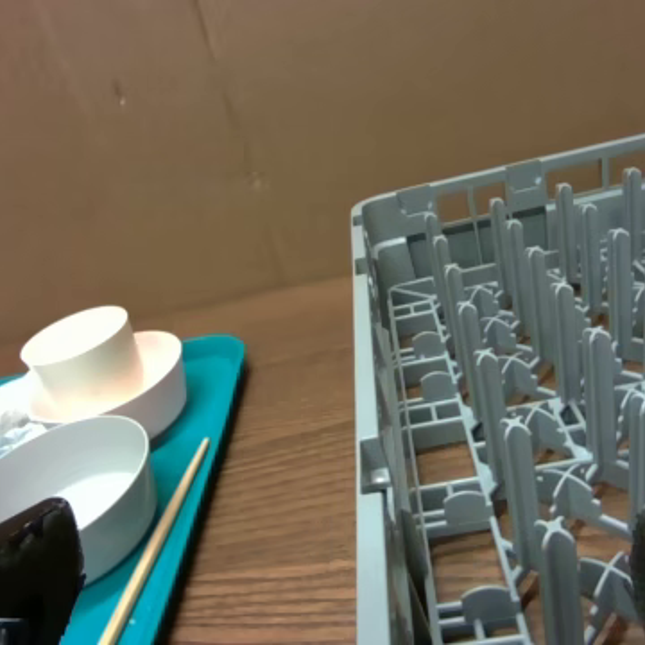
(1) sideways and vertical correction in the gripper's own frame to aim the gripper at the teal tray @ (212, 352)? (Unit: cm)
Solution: 13.0 centimeters to the left, 17.2 centimeters down
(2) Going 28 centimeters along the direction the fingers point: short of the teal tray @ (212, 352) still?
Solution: yes
